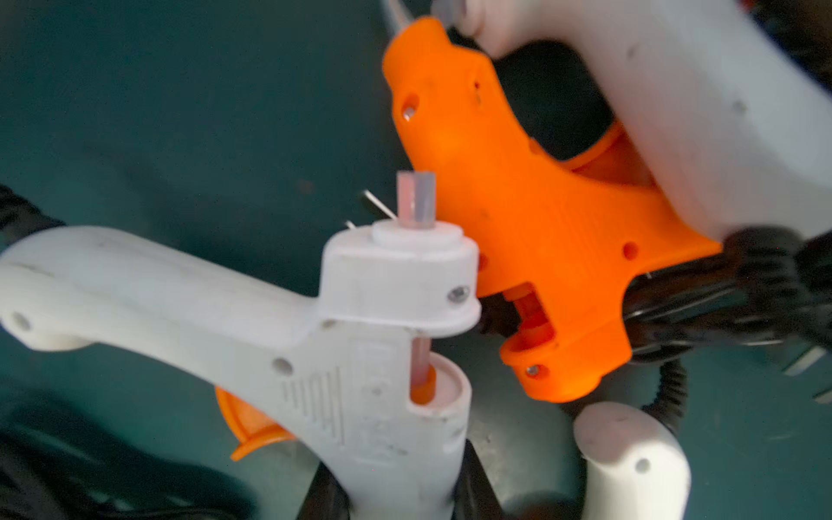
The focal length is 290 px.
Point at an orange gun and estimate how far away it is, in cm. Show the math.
Location: (570, 230)
Opposite edges: (390, 43), (621, 316)
Apparent span = sqrt((621 - 390)^2 + (316 - 43)^2) = 358 px
True span ≈ 8.5 cm
Depth = focal length * true span / apparent span = 290 * 8.5 / 358 = 6.9 cm
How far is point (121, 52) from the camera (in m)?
0.087
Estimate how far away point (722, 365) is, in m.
0.108
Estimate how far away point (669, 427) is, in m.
0.094
